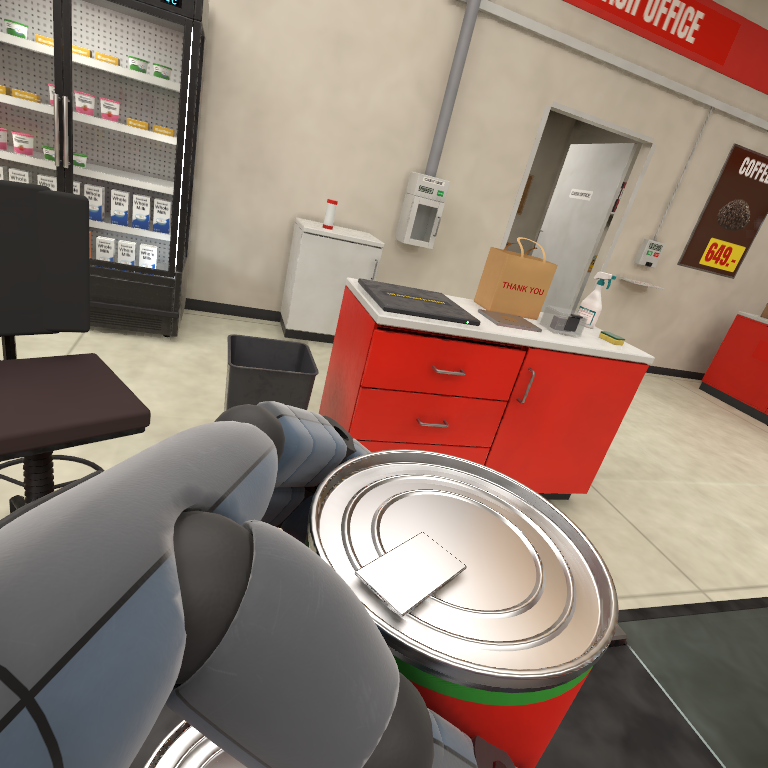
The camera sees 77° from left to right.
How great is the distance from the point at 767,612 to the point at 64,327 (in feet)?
5.552

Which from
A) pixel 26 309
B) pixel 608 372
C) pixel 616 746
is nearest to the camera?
pixel 616 746

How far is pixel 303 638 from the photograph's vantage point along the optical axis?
67 mm

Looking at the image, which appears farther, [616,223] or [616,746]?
[616,223]

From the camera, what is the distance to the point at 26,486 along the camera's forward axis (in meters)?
1.350

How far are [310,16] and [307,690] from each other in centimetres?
400.9

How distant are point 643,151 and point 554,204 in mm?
1219

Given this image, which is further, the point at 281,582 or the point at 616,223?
the point at 616,223

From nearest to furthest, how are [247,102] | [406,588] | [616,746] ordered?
[406,588], [616,746], [247,102]

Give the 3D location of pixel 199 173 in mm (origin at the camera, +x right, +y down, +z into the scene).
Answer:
(-1296, -1478, 3411)

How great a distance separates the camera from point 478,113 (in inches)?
147.85

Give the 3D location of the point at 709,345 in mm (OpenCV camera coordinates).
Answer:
(3731, -441, 5567)

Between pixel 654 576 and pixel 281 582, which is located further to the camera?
pixel 654 576

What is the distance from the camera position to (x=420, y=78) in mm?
3537

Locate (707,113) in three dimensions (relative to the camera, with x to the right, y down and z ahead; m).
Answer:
(2.859, -2.390, 4.292)

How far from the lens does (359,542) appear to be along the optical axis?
4.54 inches

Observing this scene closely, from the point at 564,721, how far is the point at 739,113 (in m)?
5.609

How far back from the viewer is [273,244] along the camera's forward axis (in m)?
3.758

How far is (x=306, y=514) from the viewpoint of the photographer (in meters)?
0.155

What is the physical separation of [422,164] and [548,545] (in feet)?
13.398

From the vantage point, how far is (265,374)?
5.860 ft

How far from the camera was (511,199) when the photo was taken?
413.5 centimetres
